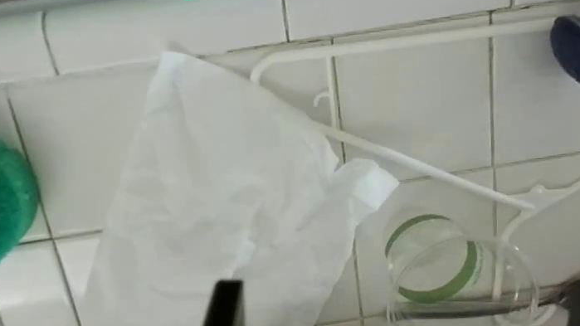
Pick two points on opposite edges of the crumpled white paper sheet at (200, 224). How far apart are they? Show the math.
Actual size ≈ 18.2 cm
Edges: (115, 192), (339, 278)
Apparent size = √((339 − 115)² + (278 − 192)²) = 240 px
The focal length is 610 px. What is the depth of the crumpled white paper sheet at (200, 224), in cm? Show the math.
Distance = focal length × actual size ÷ apparent size = 610 × 18.2 ÷ 240 = 46.3 cm
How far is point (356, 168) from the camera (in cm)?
45.2
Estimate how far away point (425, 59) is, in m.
0.43
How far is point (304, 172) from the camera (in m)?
0.45
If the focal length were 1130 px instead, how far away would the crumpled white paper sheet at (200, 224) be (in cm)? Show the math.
Distance = focal length × actual size ÷ apparent size = 1130 × 18.2 ÷ 240 = 85.7 cm
